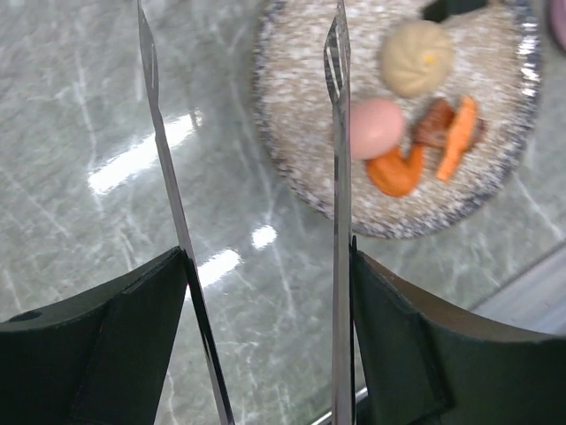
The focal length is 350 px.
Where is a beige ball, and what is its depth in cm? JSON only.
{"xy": [417, 53], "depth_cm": 27.0}
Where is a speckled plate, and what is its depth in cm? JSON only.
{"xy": [496, 37], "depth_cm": 31.7}
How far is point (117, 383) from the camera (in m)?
0.086
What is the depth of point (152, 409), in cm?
11.0
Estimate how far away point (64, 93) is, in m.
0.275
